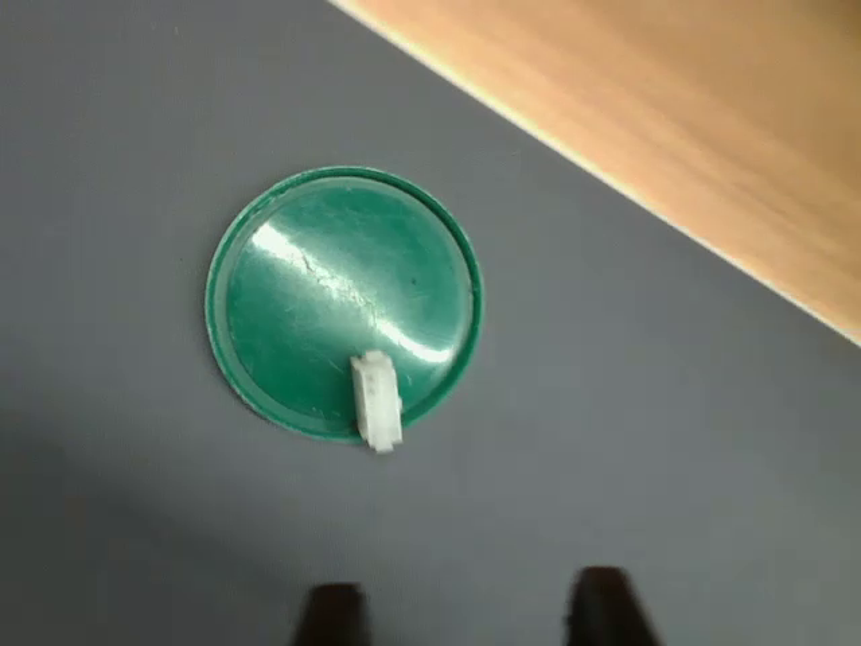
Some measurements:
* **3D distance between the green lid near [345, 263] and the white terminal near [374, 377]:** 4.1 centimetres
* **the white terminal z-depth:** 24.9 centimetres
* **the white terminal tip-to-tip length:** 3.3 centimetres
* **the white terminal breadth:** 1.4 centimetres
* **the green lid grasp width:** 8.9 centimetres
